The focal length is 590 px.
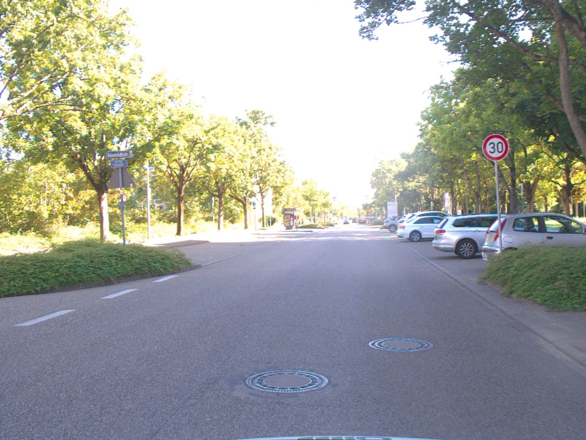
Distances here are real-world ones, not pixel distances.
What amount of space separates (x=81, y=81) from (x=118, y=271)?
23.0 ft

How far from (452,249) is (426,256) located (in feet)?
5.81

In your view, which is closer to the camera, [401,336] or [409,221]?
[401,336]

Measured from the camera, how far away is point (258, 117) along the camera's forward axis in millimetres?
49170

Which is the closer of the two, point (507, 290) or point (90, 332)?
point (90, 332)

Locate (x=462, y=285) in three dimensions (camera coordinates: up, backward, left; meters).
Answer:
(-1.39, -13.10, -3.79)

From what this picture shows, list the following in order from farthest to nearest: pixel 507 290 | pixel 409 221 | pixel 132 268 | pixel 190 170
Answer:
pixel 190 170, pixel 409 221, pixel 132 268, pixel 507 290

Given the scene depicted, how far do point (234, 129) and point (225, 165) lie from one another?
3790 millimetres

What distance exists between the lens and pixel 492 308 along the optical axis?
995 cm

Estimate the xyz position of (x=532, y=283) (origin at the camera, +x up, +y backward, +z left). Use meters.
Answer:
(-1.03, -10.04, -4.12)

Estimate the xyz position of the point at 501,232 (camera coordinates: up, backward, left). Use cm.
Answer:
(-31, -1541, -551)

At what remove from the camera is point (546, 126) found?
76.0 feet

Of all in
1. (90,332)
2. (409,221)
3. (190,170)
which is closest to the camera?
(90,332)

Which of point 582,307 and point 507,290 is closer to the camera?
point 582,307

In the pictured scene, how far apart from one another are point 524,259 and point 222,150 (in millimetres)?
28254

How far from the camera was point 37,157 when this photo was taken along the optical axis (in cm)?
2520

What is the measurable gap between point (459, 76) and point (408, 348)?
916 cm

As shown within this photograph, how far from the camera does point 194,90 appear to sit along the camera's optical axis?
39.1 meters

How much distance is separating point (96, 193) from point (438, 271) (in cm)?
2247

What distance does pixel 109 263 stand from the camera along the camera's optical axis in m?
15.6

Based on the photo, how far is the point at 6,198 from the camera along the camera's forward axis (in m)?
28.6

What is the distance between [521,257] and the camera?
11.9m

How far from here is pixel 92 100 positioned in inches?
679
